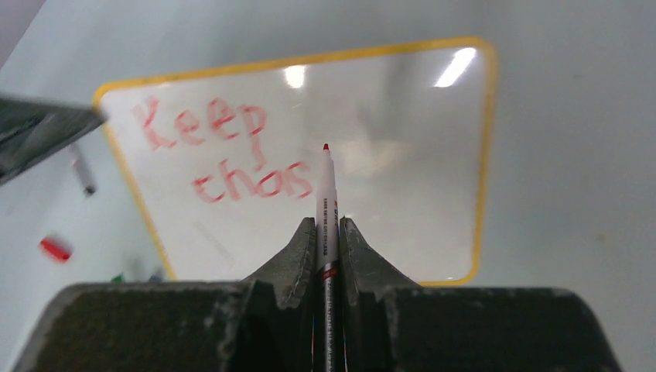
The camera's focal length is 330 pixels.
need distance the red marker near x=326, y=191 to point x=621, y=39
(Unit: cm)
About 45.7 cm.
What distance is there between point x=635, y=186 and point x=632, y=180, in cm?
I get 0.6 cm.
What depth would a depth sensor at the camera report for the red marker near x=326, y=191, in cm?
Maybe 15.7 cm.
How far is point x=400, y=201 from me, looking through this camera, in cm?
25.0 cm from the camera.
Point x=114, y=164 is how far from the camera, in cm?
44.2 cm.
